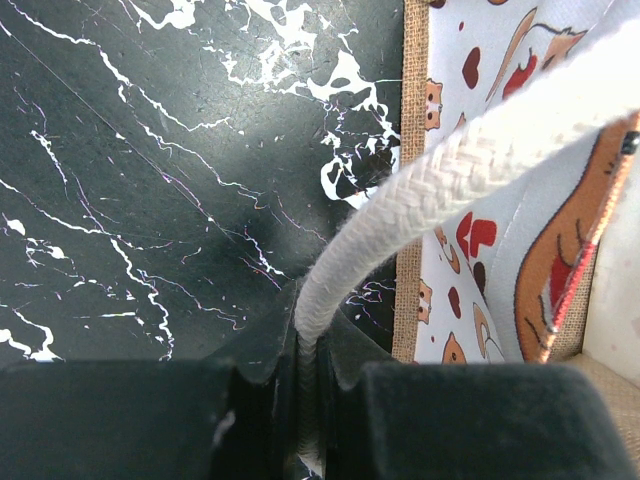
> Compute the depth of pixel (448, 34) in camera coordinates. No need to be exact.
~18 cm
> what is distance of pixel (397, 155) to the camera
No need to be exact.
~21 cm
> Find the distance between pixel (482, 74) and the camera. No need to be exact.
~15 cm
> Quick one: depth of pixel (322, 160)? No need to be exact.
~21 cm
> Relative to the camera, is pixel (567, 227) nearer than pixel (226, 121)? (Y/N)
Y
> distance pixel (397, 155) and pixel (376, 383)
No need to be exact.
~19 cm
